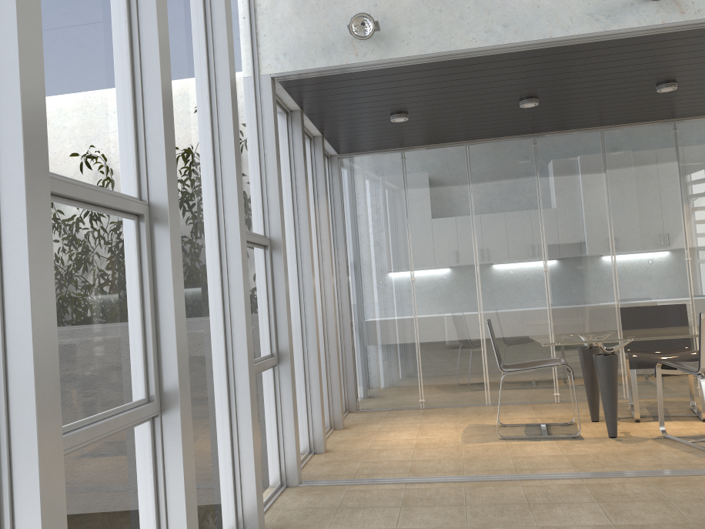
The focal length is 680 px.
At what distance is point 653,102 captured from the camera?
6040 mm

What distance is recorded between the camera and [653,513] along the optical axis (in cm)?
346

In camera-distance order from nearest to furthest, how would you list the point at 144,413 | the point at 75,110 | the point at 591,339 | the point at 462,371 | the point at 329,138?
1. the point at 75,110
2. the point at 144,413
3. the point at 591,339
4. the point at 329,138
5. the point at 462,371

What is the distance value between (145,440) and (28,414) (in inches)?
34.8

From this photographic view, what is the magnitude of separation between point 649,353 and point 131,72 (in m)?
5.15

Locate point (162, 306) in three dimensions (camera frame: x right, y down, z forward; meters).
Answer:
(-0.74, 0.16, 2.64)

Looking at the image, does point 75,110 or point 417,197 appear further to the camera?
point 417,197

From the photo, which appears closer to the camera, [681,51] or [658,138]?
[681,51]

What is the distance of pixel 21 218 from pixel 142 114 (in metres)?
1.04

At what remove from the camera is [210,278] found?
134 inches

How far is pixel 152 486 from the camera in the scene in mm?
2575

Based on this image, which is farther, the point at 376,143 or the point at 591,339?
the point at 376,143

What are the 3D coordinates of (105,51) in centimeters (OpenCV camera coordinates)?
(-90, -78, 247)

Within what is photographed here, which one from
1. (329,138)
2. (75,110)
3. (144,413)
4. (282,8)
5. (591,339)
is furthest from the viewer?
(329,138)

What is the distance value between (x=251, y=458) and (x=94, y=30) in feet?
7.11

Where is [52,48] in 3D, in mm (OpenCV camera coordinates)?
(-945, -682, 2130)

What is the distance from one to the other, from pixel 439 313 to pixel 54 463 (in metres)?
5.51

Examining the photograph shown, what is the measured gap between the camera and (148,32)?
269 centimetres

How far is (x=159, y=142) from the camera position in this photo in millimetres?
2665

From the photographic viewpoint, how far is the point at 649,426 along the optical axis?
5474mm

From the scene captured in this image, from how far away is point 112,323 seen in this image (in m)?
2.37

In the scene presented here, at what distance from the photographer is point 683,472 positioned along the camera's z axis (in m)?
4.10

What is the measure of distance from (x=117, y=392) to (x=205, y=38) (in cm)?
204
